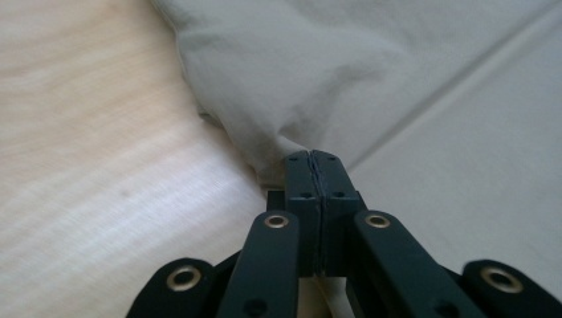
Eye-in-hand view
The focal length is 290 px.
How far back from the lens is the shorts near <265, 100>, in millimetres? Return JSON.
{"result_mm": 108}
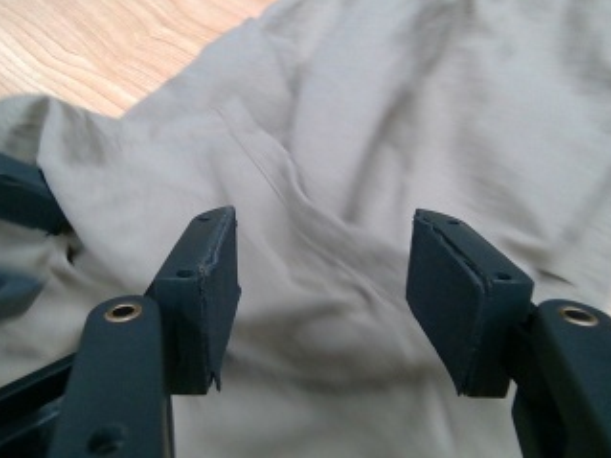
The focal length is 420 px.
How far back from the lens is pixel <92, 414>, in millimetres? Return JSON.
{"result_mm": 50}
